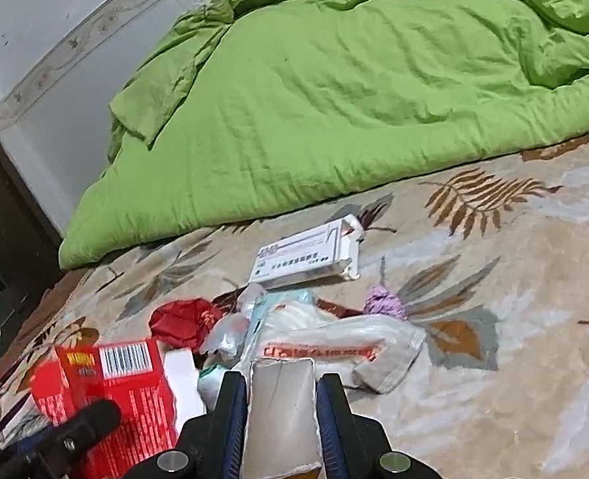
I'd like the distance from the camera to the spot at x=51, y=239.
[A] 45.1 inches
[B] 75.1 inches
Answer: [A] 45.1 inches
Can you tell how far the spot at x=210, y=266 is from the camera?
[A] 20.8 inches
[B] 2.1 inches
[C] 9.7 inches
[D] 4.5 inches
Answer: [A] 20.8 inches
Who's closer to the camera, the spot at x=143, y=343 or the spot at x=565, y=24?
[A] the spot at x=565, y=24
[B] the spot at x=143, y=343
Answer: [B] the spot at x=143, y=343
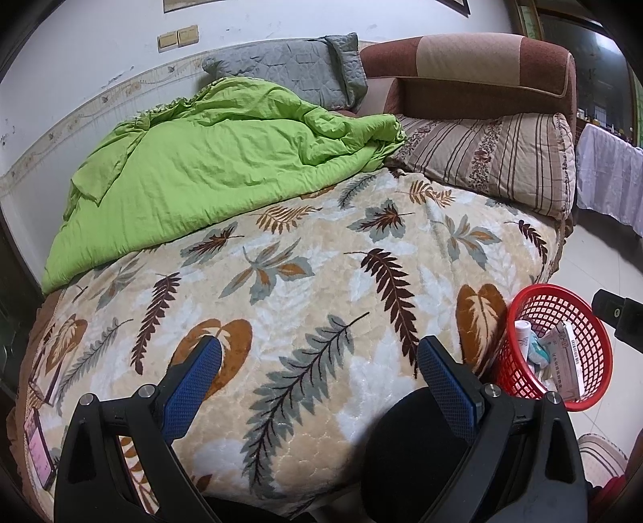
I'd like the distance from the camera to the spot at x=352, y=272.
[A] 7.0 inches
[B] 3.4 inches
[C] 14.5 inches
Answer: [C] 14.5 inches
Can you tell how far the spot at x=300, y=101 is from the camera?
[A] 27.4 inches
[B] 47.1 inches
Answer: [A] 27.4 inches
Who's closer to the camera, the spot at x=164, y=258 or the spot at x=266, y=173?
[A] the spot at x=266, y=173
[B] the spot at x=164, y=258
Answer: [B] the spot at x=164, y=258
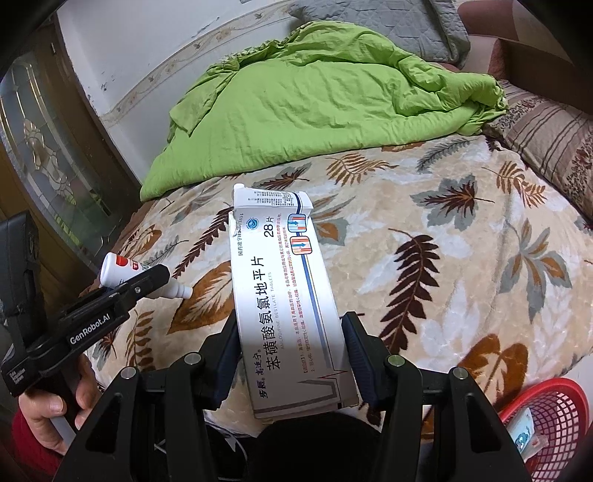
I'd like the distance from the camera to the spot at x=301, y=134.
[A] 21.8 inches
[B] 42.3 inches
[C] 11.3 inches
[D] 81.7 inches
Answer: [A] 21.8 inches
Can you tell how far the spot at x=453, y=167 is from the camera?
[A] 4.5 inches
[B] 6.5 inches
[C] 9.5 inches
[D] 13.7 inches
Answer: [D] 13.7 inches
Who's closer to the camera, the spot at x=151, y=148 or the spot at x=178, y=129?
[A] the spot at x=178, y=129
[B] the spot at x=151, y=148
Answer: [A] the spot at x=178, y=129
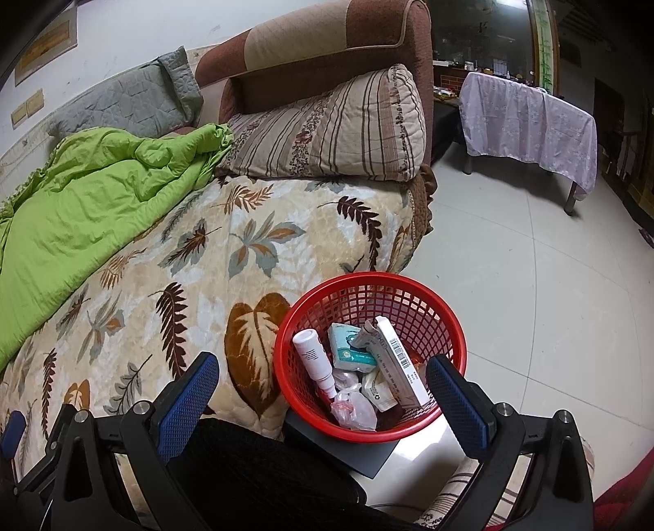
I'd like the distance from the camera to the spot at x=485, y=132.
[A] 46.5 inches
[B] 25.2 inches
Answer: [A] 46.5 inches
Can you tell how far the spot at x=335, y=99 is from the camera?
[A] 72.4 inches
[B] 39.2 inches
[C] 133.5 inches
[D] 21.3 inches
Answer: [D] 21.3 inches
Who's closer to the camera, the spot at x=455, y=467 or the spot at x=192, y=407?
[A] the spot at x=192, y=407
[B] the spot at x=455, y=467
Answer: [A] the spot at x=192, y=407
